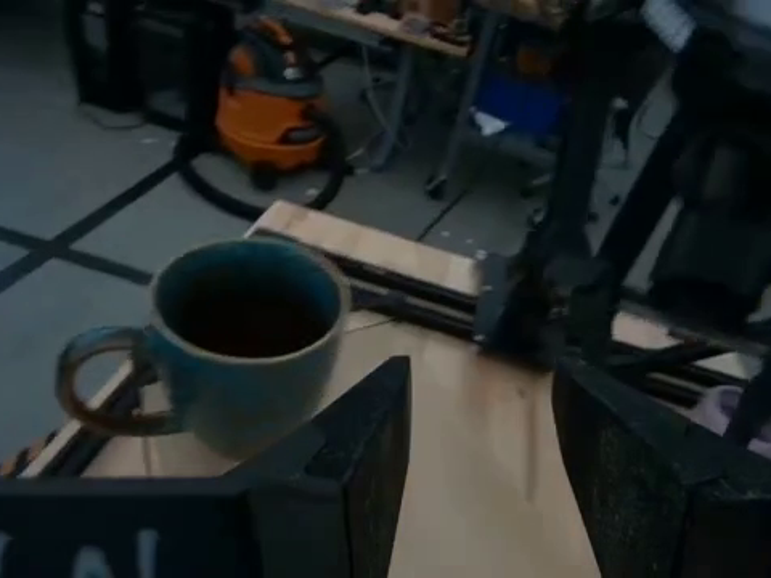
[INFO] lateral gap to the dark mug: left 0.14 meters
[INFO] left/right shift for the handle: left 0.17 meters
